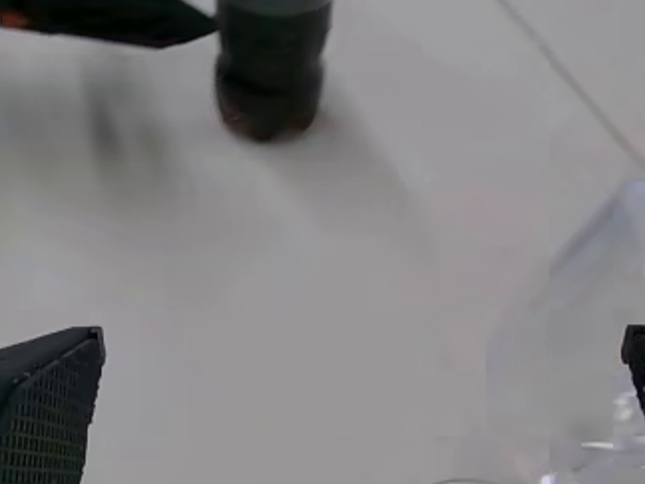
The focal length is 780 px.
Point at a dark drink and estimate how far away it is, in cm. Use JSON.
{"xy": [275, 2], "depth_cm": 36.8}
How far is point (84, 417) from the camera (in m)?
0.096
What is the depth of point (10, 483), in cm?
7.2
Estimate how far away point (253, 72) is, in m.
0.394
